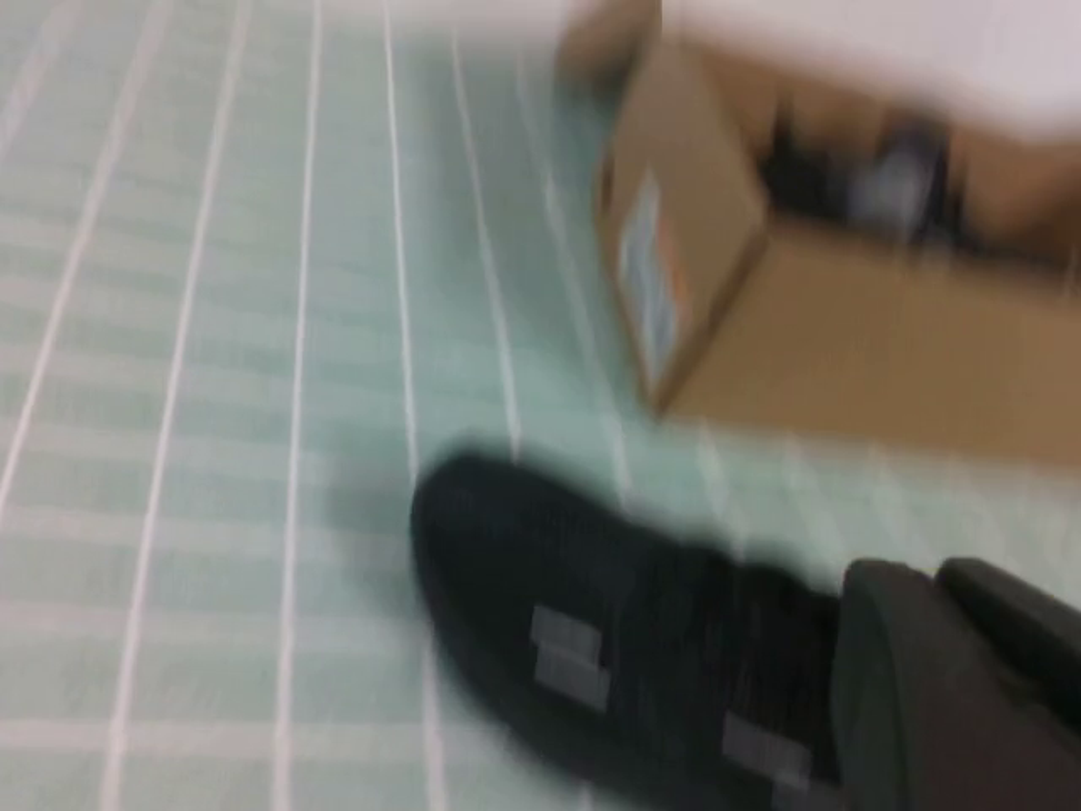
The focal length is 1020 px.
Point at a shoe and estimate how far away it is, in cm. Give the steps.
Location: (659, 666)
Edge pixels: (577, 776), (673, 540)
Apparent size = √((673 - 577)² + (776 - 540)²) = 255 px
Physical size ≈ 8.0 cm
Depth = focal length · physical size / apparent size = 1020 · 8.0 / 255 = 32.0 cm
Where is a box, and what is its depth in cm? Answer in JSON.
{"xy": [771, 321], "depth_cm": 43.3}
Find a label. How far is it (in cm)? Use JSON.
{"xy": [651, 279], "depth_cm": 49.0}
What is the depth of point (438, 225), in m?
0.537
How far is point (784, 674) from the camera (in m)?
0.308
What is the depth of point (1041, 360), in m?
0.473
